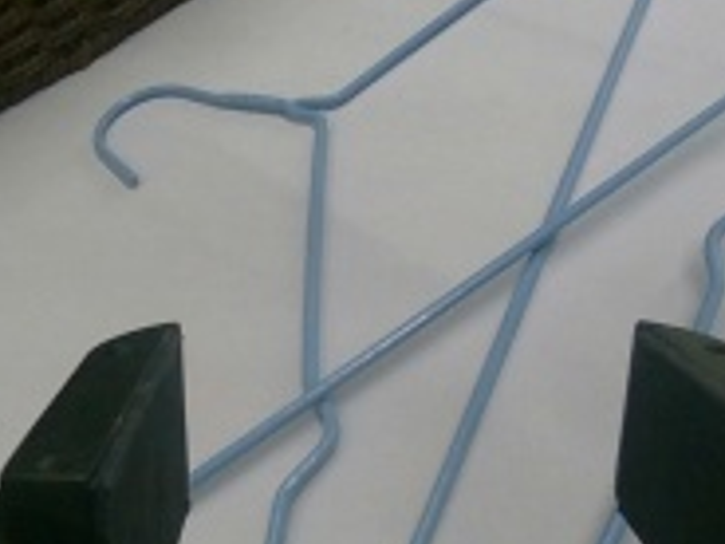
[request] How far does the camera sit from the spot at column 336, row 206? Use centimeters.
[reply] about 30.4 cm
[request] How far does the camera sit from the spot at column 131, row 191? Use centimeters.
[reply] about 33.2 cm
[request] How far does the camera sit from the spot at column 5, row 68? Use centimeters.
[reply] about 37.8 cm
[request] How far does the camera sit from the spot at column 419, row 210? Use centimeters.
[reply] about 29.4 cm
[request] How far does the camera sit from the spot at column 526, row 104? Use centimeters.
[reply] about 32.1 cm
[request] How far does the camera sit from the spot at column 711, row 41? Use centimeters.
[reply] about 32.5 cm
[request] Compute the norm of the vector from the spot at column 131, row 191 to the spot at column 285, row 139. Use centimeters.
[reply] about 6.2 cm
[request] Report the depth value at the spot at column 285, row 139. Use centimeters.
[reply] about 33.4 cm
